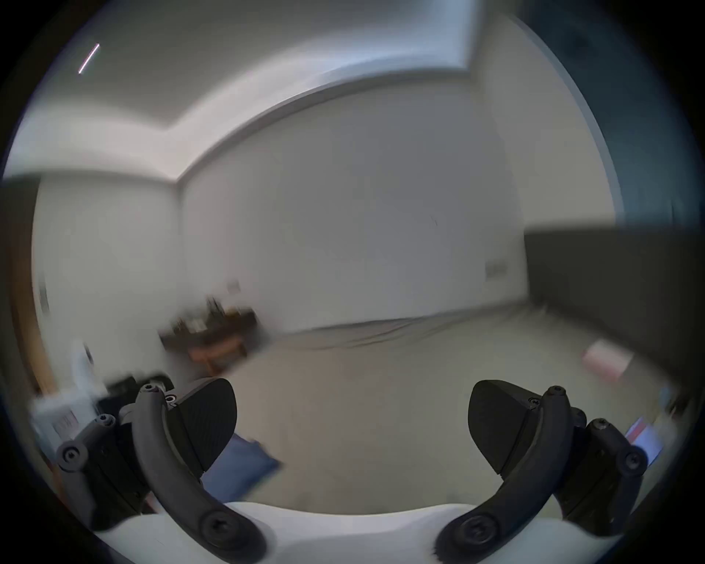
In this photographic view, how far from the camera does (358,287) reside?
150.9 cm

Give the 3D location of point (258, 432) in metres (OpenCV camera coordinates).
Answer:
(-0.382, 0.609, 0.646)

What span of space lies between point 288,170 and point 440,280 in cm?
142.9

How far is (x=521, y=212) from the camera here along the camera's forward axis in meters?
1.085

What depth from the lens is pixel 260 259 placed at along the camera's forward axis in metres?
1.696

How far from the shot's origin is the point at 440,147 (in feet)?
3.788

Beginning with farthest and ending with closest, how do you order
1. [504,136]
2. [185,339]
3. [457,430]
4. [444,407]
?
1. [185,339]
2. [504,136]
3. [444,407]
4. [457,430]

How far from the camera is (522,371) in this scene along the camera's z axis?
49.3 cm

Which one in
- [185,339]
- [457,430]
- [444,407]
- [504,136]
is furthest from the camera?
[185,339]

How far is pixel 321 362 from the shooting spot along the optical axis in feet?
3.843

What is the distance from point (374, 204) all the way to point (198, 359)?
6.427 feet

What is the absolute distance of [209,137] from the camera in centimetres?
141.7

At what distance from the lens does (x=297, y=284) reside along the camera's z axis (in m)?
1.642

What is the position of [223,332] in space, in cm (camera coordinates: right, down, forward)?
(-117.3, 45.6, 163.5)

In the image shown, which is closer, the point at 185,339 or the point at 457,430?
the point at 457,430

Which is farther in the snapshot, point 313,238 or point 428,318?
point 313,238

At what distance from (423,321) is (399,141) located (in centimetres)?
123.3

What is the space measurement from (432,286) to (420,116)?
4.063 feet

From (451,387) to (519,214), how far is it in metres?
1.265

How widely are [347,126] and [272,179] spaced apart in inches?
29.05

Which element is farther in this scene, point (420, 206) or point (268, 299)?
point (268, 299)

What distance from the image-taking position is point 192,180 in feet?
5.748

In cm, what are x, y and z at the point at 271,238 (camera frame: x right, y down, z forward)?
(-67.6, -36.8, 162.5)
